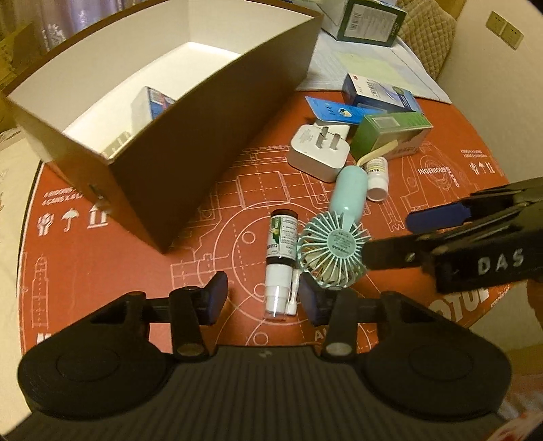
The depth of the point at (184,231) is 21.4cm.
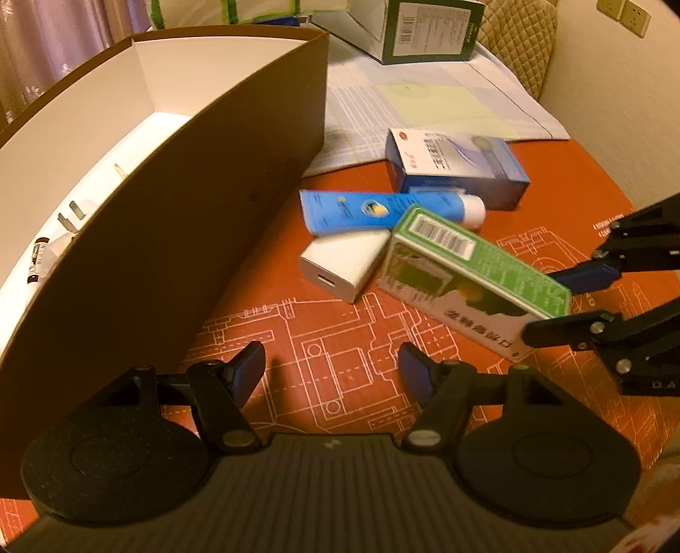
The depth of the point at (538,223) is 25.2cm.
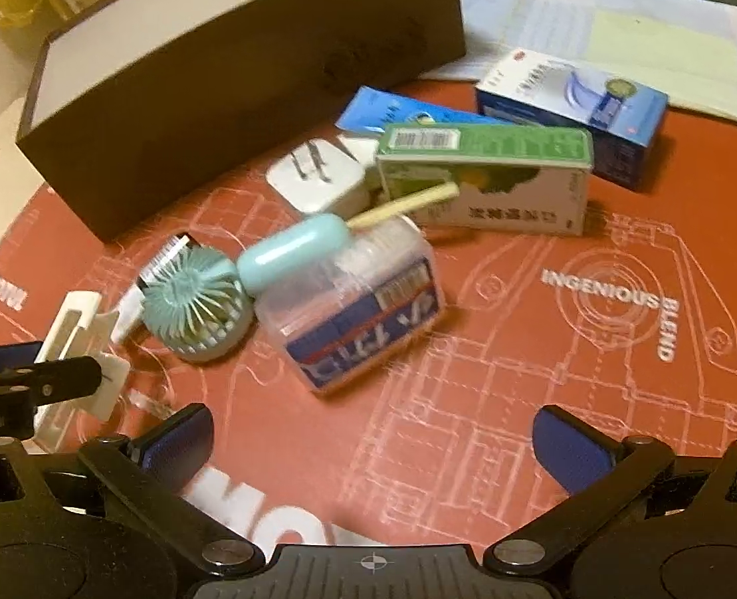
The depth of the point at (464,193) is 26.3cm.
